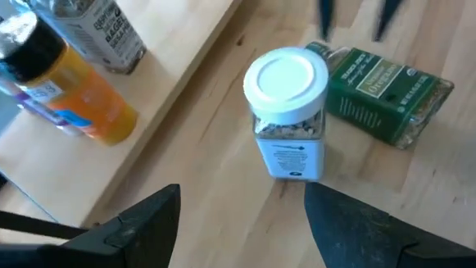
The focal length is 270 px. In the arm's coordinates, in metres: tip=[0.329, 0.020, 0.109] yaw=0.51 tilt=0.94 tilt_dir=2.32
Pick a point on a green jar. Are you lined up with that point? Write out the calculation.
Green jar: pixel (382, 91)
Spot straight below the gripper: (275, 249)
Gap right in the image ≈ 0.092 m
Gap up in the image ≈ 0.093 m
Image right, in the arm's axes = (cos(yaw), sin(yaw)) = (cos(0.51), sin(0.51)) = (0.873, 0.488)
Image up, in the arm's axes = (-sin(yaw), cos(yaw)) = (-0.488, 0.873)
Move = gap right * image right + gap up * image up = 0.092 * (0.873, 0.488) + 0.093 * (-0.488, 0.873) = (0.035, 0.126) m
New position = tip + move = (0.329, 0.020) + (0.035, 0.126) = (0.364, 0.146) m
Length of the move = sqrt(0.035^2 + 0.126^2) = 0.131 m
Lined up (within 0.02 m)? 0.131 >= 0.02, so no
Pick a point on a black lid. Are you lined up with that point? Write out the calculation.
Black lid: pixel (24, 47)
Spot straight below the gripper: (275, 249)
Gap right in the image ≈ -0.120 m
Gap up in the image ≈ 0.095 m
Image right, in the arm's axes = (cos(yaw), sin(yaw)) = (cos(0.51), sin(0.51)) = (0.873, 0.488)
Image up, in the arm's axes = (-sin(yaw), cos(yaw)) = (-0.488, 0.873)
Move = gap right * image right + gap up * image up = -0.120 * (0.873, 0.488) + 0.095 * (-0.488, 0.873) = (-0.151, 0.024) m
New position = tip + move = (0.329, 0.020) + (-0.151, 0.024) = (0.178, 0.044) m
Length of the move = sqrt((-0.151)^2 + 0.024^2) = 0.153 m
Lined up (within 0.02 m)? 0.153 >= 0.02, so no
